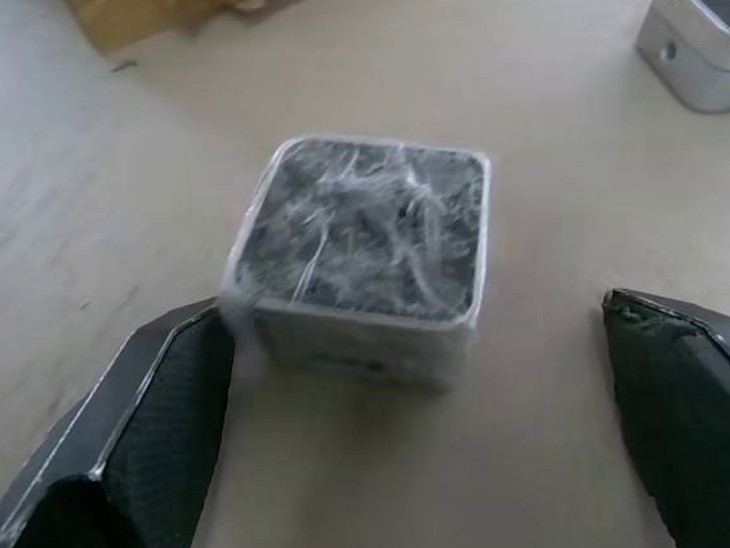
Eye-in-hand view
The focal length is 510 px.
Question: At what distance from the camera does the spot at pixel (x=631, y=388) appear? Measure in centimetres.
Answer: 8.3 centimetres

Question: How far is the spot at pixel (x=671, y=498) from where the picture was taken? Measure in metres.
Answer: 0.072 metres

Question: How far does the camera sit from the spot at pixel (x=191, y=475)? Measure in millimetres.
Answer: 72 millimetres

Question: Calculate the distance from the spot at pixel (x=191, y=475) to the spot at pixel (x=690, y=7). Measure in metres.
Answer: 0.165 metres

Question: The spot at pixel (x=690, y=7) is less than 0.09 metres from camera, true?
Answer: no

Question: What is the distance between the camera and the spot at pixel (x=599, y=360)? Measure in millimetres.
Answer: 99 millimetres

